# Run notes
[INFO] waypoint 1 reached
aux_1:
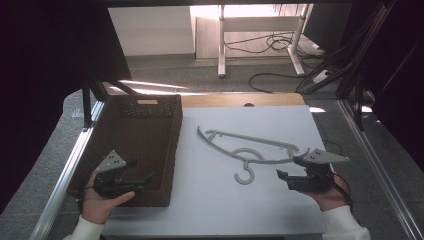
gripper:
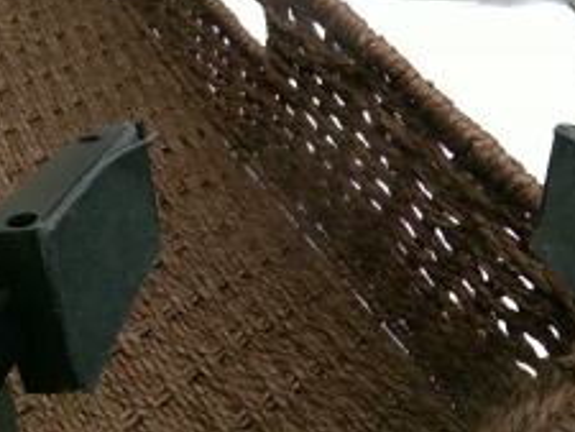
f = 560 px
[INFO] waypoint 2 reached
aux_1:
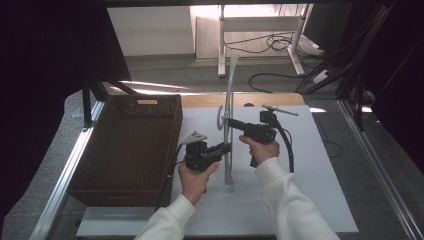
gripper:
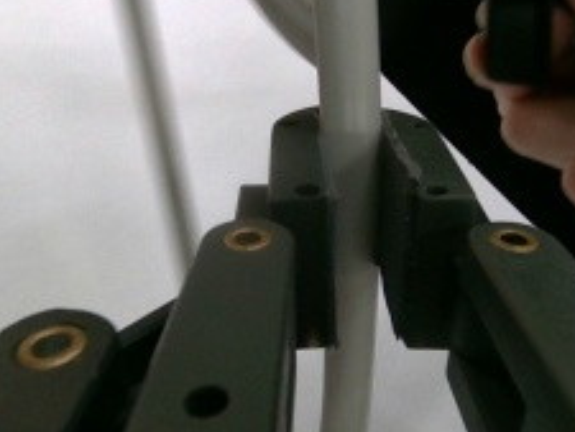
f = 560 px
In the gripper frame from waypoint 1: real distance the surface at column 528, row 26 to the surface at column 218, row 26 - 21 centimetres
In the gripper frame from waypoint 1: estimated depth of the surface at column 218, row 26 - 24 centimetres
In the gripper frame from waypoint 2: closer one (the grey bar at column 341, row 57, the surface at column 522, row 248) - the surface at column 522, row 248
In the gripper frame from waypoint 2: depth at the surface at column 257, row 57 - 43 centimetres
